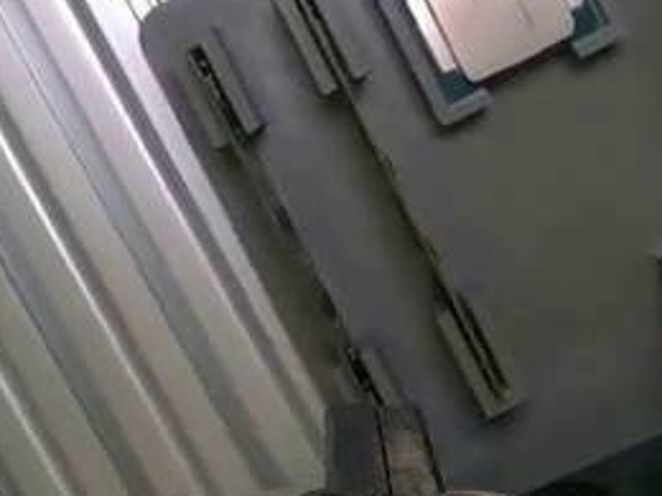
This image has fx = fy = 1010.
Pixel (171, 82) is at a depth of 32.0 cm.
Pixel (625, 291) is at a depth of 32.9 cm.
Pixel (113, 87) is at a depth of 32.4 cm.
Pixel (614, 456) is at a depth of 30.8 cm.
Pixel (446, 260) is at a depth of 32.7 cm.
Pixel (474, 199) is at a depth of 32.4 cm.
